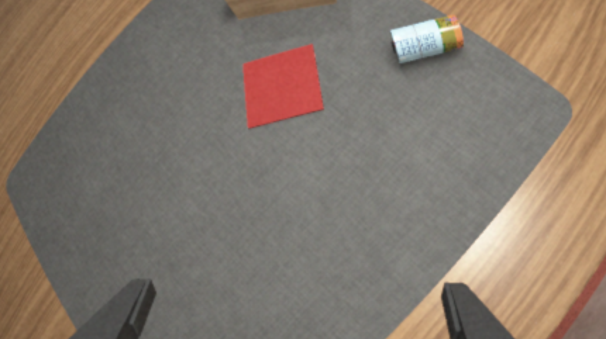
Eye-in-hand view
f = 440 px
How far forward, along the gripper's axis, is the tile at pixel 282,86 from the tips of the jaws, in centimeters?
24.9
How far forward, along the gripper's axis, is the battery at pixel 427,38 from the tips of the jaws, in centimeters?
23.0
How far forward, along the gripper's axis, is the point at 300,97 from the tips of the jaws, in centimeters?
23.8
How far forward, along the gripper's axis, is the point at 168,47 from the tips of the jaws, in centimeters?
31.7
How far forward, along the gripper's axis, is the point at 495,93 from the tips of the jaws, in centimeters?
21.2
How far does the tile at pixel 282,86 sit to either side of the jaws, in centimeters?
left by 2.9
